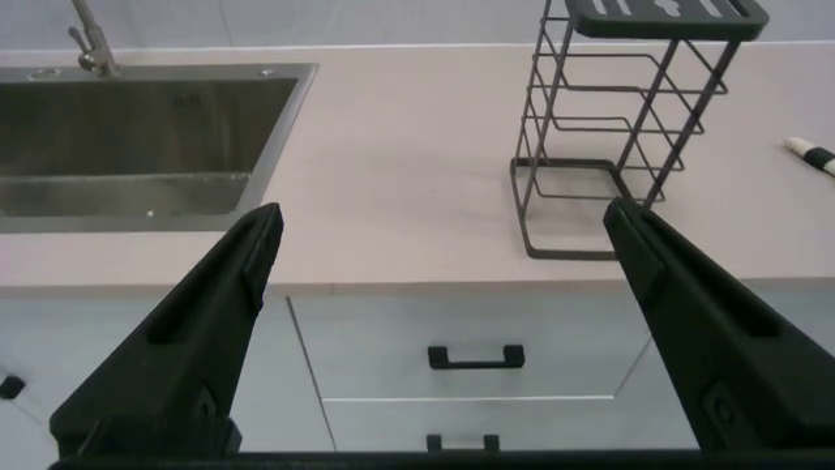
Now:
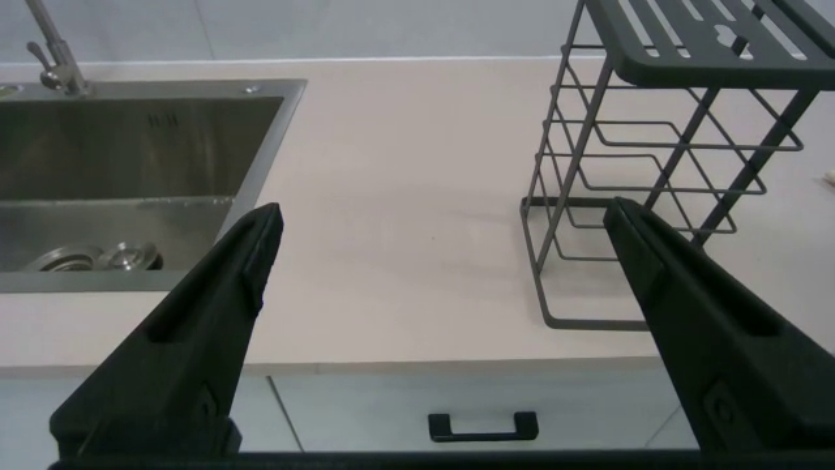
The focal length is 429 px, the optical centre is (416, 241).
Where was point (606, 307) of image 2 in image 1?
[582, 241]
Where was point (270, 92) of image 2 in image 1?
[284, 74]
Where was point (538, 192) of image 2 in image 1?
[523, 152]
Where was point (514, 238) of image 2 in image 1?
[503, 191]
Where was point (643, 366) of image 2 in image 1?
[616, 287]
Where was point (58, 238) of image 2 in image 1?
[90, 208]
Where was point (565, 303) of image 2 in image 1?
[546, 238]
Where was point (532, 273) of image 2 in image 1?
[518, 216]
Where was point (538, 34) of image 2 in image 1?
[529, 24]
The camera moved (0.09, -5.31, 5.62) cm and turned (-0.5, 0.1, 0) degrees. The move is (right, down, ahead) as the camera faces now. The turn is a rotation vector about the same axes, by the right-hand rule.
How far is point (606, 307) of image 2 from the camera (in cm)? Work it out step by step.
Same point in image 1: (582, 241)
Lens distortion: small
Without the rotation = (582, 241) rotated by (0.5, -0.1, 0) degrees = (581, 237)
Disparity in y = 237 - 307 = -70 px
Pixels from centre = 237 - 241 = -4 px
Depth = (focal length * move down - pixels from centre * move ahead) / disparity = (429 * (-5.31) - (-4) * 5.62) / (-70) = (-2277.99 - (-22.48)) / (-70) = -2255.51 / (-70) = 32.2 cm
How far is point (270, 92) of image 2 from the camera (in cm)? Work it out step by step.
Same point in image 1: (284, 74)
Lens distortion: small
Without the rotation = (284, 74) rotated by (0.5, -0.1, 0) degrees = (283, 70)
Disparity in y = 70 - 92 = -22 px
Pixels from centre = 70 - 241 = -171 px
Depth = (focal length * move down - pixels from centre * move ahead) / disparity = (429 * (-5.31) - (-171) * 5.62) / (-22) = (-2277.99 - (-961.02)) / (-22) = -1316.97 / (-22) = 59.9 cm
